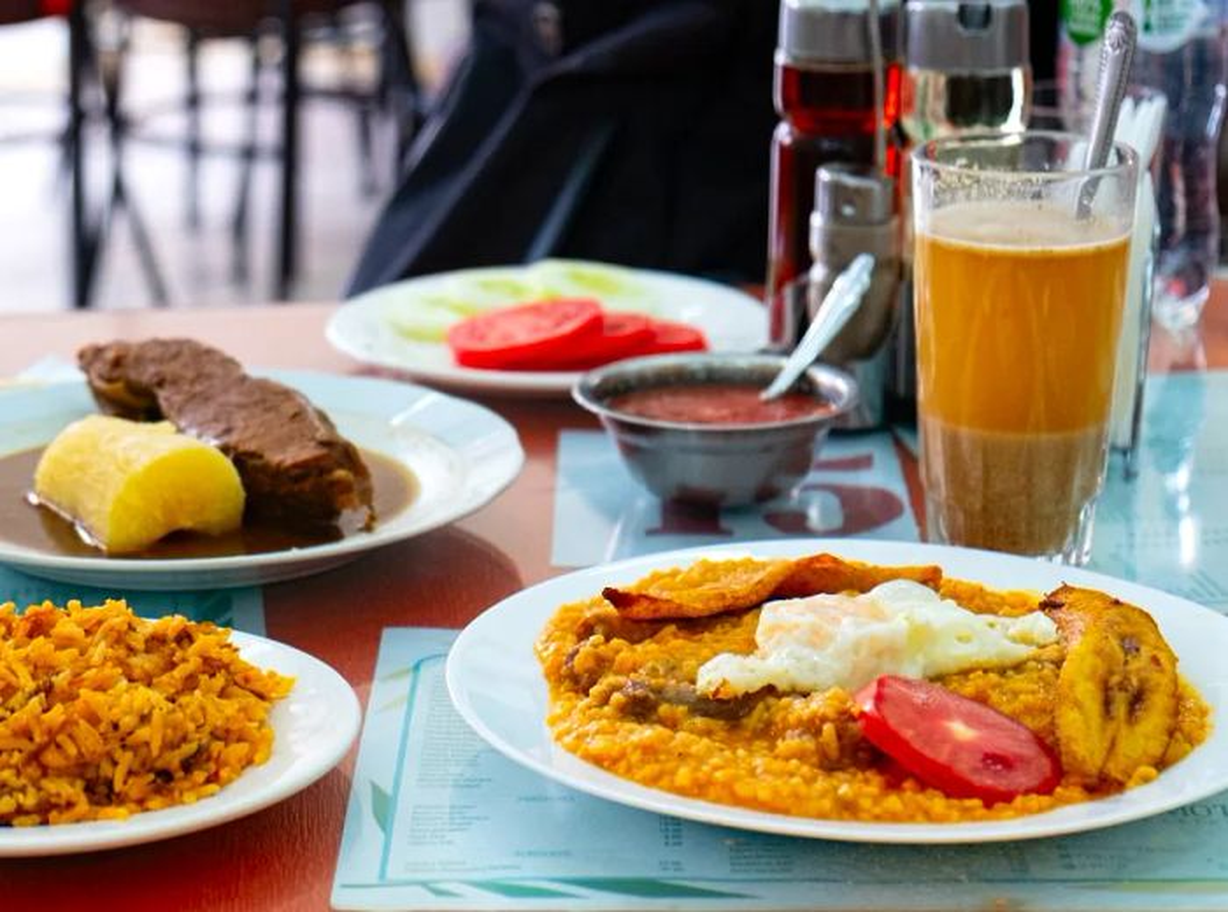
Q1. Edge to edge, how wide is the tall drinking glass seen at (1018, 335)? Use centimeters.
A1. About 7.4 cm across.

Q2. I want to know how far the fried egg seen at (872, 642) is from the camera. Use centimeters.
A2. Approximately 93.7 cm.

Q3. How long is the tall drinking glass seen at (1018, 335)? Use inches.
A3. Probably 6.2 in.

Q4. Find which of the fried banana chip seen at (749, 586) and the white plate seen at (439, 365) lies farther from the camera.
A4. The white plate lies farther out.

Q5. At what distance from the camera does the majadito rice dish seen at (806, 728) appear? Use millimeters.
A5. It's roughly 920 mm from the lens.

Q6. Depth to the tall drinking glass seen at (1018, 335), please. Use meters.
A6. Close to 1.119 m.

